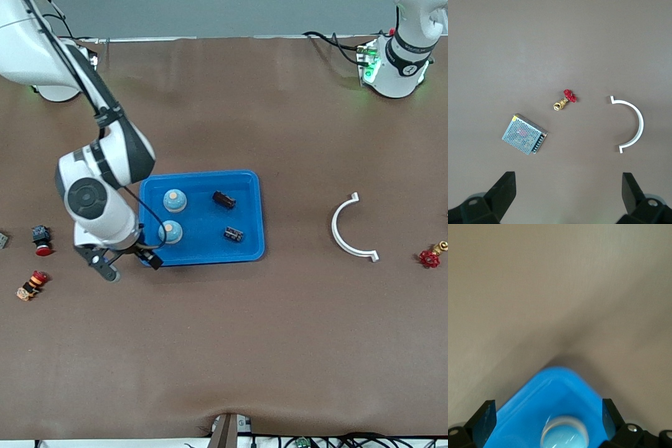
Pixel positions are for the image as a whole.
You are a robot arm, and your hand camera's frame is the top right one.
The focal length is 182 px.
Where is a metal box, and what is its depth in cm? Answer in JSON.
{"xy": [523, 134], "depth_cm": 62.5}
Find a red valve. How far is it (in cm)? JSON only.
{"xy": [565, 100], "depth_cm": 59.8}
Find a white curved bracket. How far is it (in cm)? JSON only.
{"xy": [641, 125], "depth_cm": 59.5}
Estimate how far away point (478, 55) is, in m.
0.623
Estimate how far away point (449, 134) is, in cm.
67.9
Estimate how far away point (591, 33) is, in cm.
58.4
